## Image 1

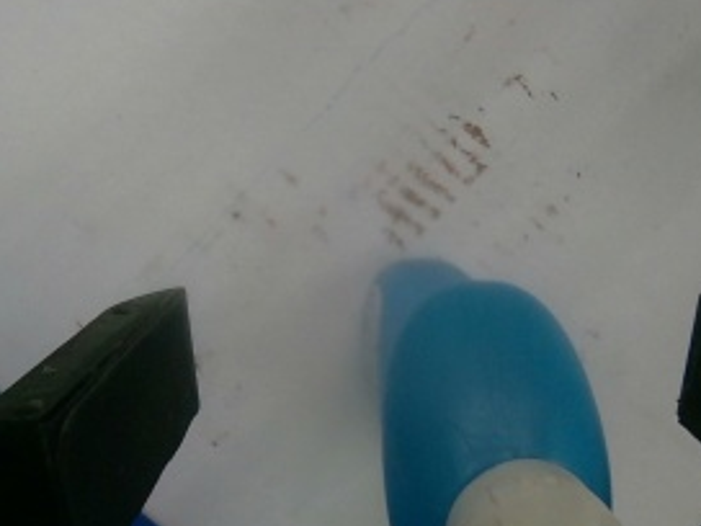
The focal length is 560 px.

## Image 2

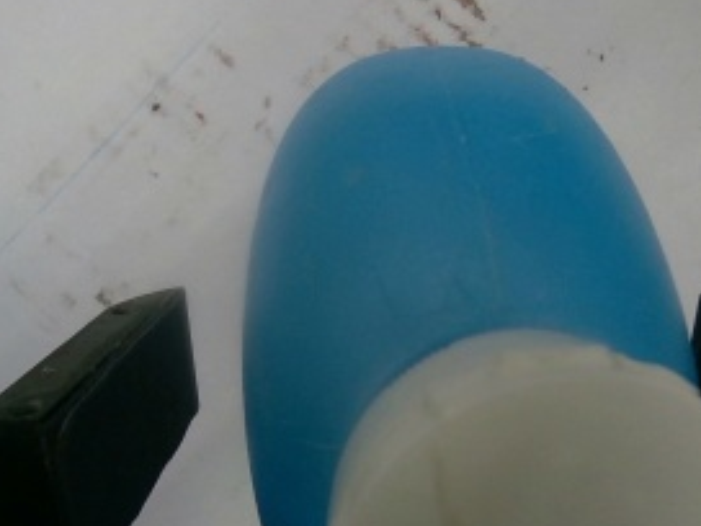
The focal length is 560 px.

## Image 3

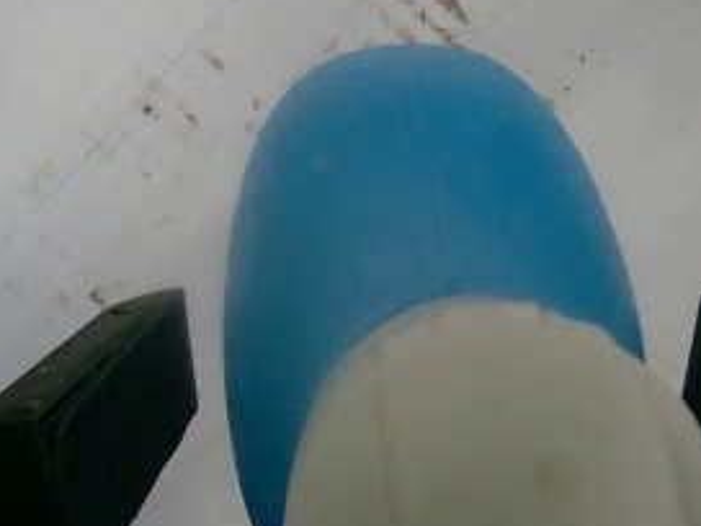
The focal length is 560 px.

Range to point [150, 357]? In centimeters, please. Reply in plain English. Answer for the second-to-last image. Measured from the camera, point [150, 357] is 8.8 cm away.
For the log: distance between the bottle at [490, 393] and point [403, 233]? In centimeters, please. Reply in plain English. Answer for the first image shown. Point [403, 233] lies at a distance from the bottle at [490, 393] of about 16.9 cm.
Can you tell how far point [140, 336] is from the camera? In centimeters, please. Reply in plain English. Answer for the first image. Seen from the camera, point [140, 336] lies at a depth of 8.4 cm.
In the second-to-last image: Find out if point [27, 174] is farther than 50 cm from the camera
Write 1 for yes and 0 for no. 0
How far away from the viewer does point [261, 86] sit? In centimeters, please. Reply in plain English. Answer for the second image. The camera sees point [261, 86] at a depth of 21.6 cm.
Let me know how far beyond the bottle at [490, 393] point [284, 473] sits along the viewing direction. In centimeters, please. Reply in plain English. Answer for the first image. The range offset of point [284, 473] beyond the bottle at [490, 393] is 17.0 cm.
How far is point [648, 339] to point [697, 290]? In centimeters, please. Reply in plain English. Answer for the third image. Going straight from point [648, 339] to point [697, 290] covers 2.9 cm.
